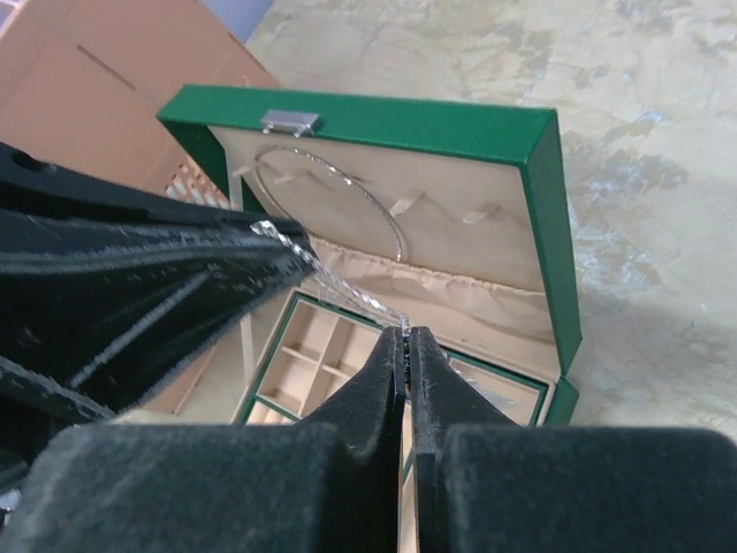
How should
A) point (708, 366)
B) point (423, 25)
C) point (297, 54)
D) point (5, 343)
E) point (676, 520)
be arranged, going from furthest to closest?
1. point (297, 54)
2. point (423, 25)
3. point (708, 366)
4. point (5, 343)
5. point (676, 520)

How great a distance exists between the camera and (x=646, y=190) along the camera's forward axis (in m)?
0.358

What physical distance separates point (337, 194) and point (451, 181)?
0.313ft

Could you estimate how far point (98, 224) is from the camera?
0.457 ft

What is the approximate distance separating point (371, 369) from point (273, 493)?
0.076m

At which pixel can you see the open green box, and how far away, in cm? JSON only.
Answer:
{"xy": [411, 119], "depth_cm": 20.2}

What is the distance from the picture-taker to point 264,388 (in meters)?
0.404

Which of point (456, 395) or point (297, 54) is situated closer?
point (456, 395)

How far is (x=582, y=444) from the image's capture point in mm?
32

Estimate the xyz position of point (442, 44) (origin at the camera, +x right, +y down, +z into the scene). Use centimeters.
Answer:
(7.9, -24.3, 52.1)

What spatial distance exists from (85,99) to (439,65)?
1.056 ft

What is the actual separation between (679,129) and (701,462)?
414 mm

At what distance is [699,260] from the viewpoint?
1.057ft

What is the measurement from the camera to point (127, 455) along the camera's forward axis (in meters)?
0.034

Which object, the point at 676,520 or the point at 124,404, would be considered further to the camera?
the point at 124,404

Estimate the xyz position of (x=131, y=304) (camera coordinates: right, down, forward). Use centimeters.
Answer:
(-6.7, 0.8, 14.9)

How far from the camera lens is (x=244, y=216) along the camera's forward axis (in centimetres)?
16.4

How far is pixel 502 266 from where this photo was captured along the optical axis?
0.262 metres
